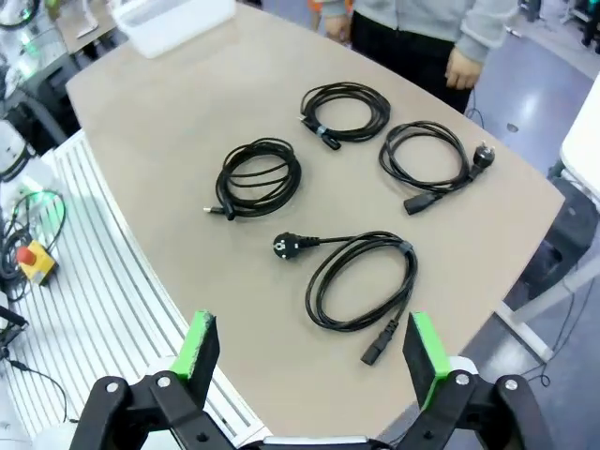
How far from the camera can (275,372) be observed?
0.393m

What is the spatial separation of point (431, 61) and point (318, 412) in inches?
33.04

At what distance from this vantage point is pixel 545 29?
92.68 inches

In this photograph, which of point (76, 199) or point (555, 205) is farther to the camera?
point (76, 199)

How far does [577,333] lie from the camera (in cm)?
111.8

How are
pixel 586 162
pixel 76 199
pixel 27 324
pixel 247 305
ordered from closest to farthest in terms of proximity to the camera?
1. pixel 247 305
2. pixel 586 162
3. pixel 27 324
4. pixel 76 199

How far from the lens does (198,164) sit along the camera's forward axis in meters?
0.562

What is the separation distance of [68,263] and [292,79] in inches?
26.16

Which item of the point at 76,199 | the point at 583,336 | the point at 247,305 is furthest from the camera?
the point at 583,336

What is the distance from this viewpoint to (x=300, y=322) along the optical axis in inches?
16.61

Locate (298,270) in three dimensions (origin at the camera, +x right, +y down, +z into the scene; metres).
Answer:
(-0.005, 0.047, 0.455)

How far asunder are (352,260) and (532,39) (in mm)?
3310

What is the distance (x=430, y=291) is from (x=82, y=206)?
81.8 cm

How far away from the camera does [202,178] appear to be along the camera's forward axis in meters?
0.547

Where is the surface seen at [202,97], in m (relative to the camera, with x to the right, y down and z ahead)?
(-0.211, -0.291, 0.651)

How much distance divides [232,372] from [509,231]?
17.69 inches

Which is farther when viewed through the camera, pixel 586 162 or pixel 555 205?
pixel 586 162

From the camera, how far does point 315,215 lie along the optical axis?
0.494 meters

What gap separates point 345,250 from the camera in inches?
18.22

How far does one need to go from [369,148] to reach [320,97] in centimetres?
15.2

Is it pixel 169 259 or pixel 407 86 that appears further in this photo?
pixel 407 86

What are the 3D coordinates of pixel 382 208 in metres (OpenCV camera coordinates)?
(0.118, -0.040, 0.490)

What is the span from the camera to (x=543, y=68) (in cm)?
200.1
